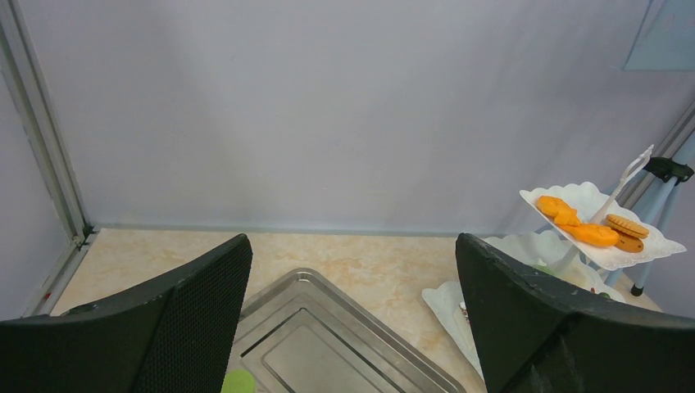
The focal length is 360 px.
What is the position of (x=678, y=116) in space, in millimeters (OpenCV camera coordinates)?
(702, -173, 757)

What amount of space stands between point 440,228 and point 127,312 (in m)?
0.795

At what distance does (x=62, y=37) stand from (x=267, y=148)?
32.3 centimetres

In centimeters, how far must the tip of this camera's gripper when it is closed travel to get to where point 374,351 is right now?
44.7

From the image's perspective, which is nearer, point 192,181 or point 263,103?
point 263,103

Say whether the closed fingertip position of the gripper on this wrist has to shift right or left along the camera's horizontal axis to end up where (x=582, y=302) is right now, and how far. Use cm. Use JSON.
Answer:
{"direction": "right", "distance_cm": 4.9}

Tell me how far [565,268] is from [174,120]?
26.01 inches

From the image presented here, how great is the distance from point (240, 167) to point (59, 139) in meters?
0.282

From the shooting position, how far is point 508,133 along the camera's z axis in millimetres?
707

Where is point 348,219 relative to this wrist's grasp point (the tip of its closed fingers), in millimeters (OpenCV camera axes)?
(-10, 29, 614)

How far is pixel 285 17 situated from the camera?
522 millimetres

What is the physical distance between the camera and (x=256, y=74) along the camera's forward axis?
0.562 meters

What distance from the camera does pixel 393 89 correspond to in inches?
24.21

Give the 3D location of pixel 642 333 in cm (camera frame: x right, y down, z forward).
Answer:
(4.2, 2.0, 5.1)

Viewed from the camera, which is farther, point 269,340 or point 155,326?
point 269,340

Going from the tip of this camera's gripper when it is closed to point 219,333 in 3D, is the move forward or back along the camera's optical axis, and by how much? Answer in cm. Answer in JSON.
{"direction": "back", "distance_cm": 3.4}

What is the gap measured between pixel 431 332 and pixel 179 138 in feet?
1.757

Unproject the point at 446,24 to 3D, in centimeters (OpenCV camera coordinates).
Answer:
(14.9, -27.6, 56.6)

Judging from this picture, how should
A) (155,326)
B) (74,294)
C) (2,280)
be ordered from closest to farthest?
1. (155,326)
2. (2,280)
3. (74,294)

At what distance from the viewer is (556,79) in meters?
0.655

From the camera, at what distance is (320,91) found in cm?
59.4

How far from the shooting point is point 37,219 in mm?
548

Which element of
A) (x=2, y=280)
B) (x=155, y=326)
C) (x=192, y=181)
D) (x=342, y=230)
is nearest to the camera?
(x=155, y=326)

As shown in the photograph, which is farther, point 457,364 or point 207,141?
point 207,141

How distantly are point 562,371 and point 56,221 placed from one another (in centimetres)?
76.3

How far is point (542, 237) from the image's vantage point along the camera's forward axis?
824mm

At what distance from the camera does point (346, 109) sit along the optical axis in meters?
0.620
